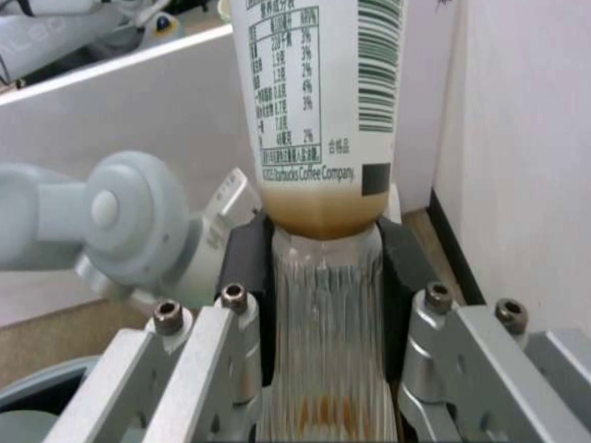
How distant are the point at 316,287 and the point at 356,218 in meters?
0.020

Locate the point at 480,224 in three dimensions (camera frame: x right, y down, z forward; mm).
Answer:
(314, 5, 572)

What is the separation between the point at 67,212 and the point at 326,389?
0.292 meters

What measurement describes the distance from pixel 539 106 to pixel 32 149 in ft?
2.448

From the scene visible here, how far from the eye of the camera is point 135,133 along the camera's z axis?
22.56 inches

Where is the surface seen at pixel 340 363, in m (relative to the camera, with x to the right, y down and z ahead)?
(0.014, 0.034, 0.104)

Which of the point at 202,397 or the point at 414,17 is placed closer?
the point at 202,397

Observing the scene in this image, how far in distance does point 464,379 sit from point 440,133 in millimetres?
669

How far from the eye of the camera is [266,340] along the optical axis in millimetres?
95

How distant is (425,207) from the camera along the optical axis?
80.3cm

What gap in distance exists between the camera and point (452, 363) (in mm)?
79

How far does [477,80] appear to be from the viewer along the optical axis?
19.89 inches

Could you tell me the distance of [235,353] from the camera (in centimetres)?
7.9

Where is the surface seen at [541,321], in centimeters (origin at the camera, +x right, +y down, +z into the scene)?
(32.8, 10.0, 44.9)

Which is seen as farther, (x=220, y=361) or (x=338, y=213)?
(x=338, y=213)

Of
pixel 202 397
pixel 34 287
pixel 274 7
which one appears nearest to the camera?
pixel 202 397

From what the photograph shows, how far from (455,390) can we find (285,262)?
2.10 inches

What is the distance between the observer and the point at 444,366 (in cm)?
8.3

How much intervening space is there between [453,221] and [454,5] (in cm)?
30.2

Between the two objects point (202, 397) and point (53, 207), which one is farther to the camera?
point (53, 207)

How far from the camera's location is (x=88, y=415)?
0.197 feet

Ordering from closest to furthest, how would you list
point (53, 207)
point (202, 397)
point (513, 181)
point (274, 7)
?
point (202, 397) → point (274, 7) → point (53, 207) → point (513, 181)

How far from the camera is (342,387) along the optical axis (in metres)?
0.105
